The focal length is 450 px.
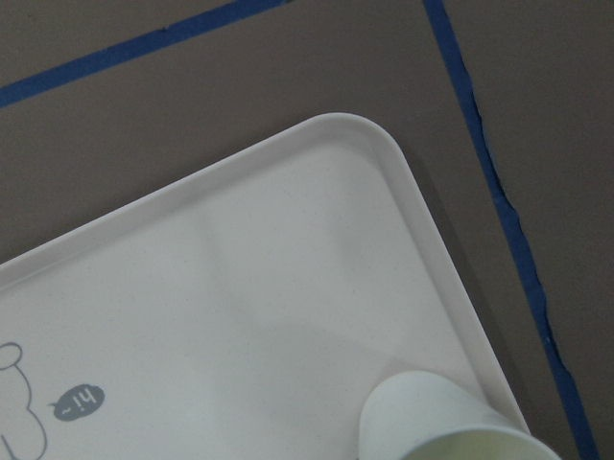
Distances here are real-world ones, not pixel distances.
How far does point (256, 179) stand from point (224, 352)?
0.091 meters

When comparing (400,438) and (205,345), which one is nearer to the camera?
(400,438)

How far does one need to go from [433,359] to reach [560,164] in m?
0.121

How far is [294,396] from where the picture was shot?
0.762 feet

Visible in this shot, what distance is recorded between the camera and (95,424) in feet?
0.759

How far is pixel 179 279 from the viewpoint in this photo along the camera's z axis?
230 mm

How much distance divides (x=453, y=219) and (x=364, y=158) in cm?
5.6

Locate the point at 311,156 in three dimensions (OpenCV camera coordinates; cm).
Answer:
(0.2, -3.9, 22.8)

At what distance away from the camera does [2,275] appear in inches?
8.74

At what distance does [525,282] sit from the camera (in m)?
0.232

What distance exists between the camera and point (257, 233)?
0.752 ft

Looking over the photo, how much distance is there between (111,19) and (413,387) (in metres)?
0.237

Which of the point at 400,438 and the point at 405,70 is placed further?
the point at 405,70

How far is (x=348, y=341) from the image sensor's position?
231 mm

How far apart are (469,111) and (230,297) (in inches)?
6.13

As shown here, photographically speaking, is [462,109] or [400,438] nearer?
[400,438]

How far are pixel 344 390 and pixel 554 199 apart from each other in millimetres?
147

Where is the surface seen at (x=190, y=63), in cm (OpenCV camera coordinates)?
(-5.9, -8.6, 22.6)

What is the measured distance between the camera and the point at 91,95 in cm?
22.6

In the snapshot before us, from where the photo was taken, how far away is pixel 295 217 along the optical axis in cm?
22.9

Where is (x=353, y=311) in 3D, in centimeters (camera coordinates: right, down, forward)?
(2.4, 4.1, 23.1)
